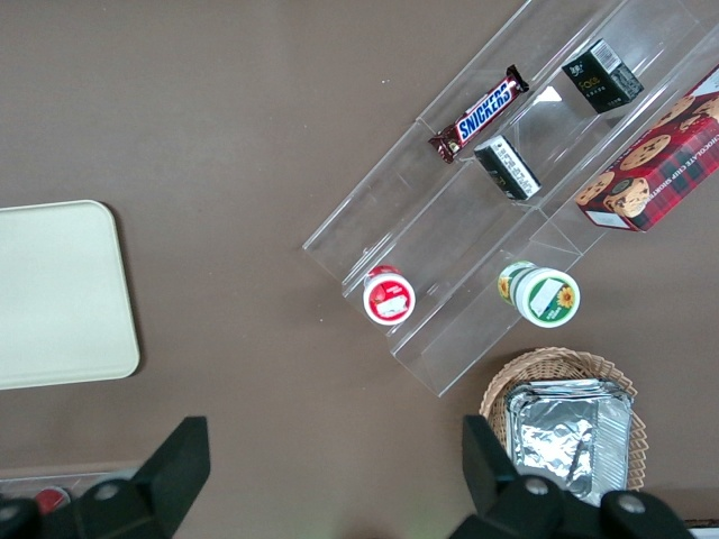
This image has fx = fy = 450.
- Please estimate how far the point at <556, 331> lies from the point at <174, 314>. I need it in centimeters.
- ~55.0 cm
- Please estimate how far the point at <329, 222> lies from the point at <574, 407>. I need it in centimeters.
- ~41.8 cm
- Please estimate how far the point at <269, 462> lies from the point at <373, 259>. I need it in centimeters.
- ~34.9 cm
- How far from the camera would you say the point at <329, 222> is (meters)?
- ~0.614 m
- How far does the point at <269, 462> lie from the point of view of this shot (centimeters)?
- ~67.7 cm
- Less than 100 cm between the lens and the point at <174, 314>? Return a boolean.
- true
